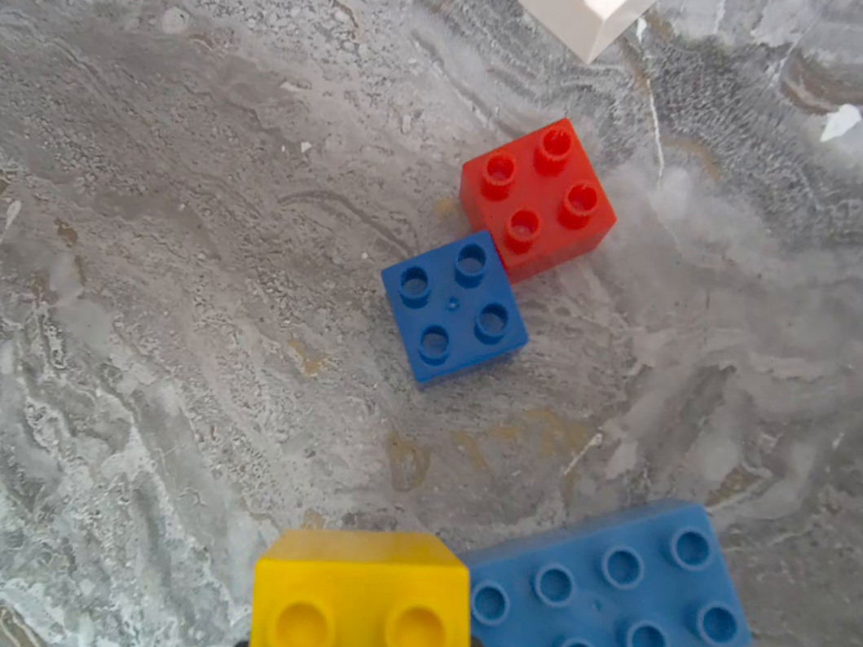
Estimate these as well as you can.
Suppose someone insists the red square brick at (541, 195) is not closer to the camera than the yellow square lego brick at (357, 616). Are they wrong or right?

right

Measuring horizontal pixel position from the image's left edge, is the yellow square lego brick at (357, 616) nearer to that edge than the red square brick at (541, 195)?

yes

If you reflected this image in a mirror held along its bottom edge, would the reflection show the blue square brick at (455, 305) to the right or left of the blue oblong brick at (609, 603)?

left

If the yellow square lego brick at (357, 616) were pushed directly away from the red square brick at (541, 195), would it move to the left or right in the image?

left

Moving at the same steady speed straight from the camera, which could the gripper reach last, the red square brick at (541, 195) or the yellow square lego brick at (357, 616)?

the red square brick

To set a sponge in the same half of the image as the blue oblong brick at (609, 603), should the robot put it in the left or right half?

right

